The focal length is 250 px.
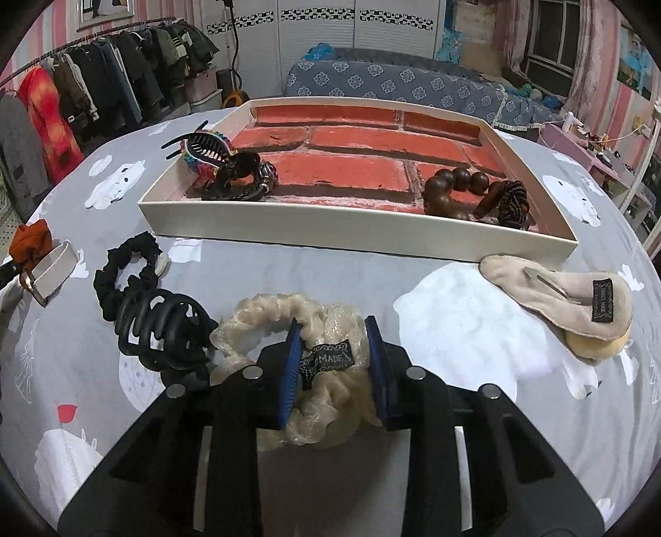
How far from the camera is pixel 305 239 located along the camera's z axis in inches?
6.17

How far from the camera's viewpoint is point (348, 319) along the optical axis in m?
0.112

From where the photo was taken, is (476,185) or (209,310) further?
(476,185)

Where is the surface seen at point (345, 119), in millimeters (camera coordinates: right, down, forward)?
(21, -192, 304)

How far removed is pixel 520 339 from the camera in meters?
0.115

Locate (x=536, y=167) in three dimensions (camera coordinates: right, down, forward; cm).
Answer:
(28.8, -13.3, 25.1)

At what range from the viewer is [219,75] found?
2210 mm

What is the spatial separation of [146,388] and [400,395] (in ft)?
0.423

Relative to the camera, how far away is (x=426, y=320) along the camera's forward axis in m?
0.128

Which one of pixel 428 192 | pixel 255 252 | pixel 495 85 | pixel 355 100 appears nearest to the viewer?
pixel 255 252

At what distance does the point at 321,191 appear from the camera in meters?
0.198

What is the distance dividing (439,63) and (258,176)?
10.890 ft

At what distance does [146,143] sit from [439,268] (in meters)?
0.455

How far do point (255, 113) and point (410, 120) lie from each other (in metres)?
0.216

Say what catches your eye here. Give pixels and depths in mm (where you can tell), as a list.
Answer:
- wooden bead bracelet [455, 186]
- white tray [331, 227]: 146 mm
- beige hair clip [570, 297]
- cream scrunchie [289, 310]: 111 mm
- black scrunchie [120, 268]: 147 mm

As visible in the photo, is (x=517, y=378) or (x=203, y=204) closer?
(x=517, y=378)

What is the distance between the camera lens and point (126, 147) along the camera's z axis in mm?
313

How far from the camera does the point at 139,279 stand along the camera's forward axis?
133mm
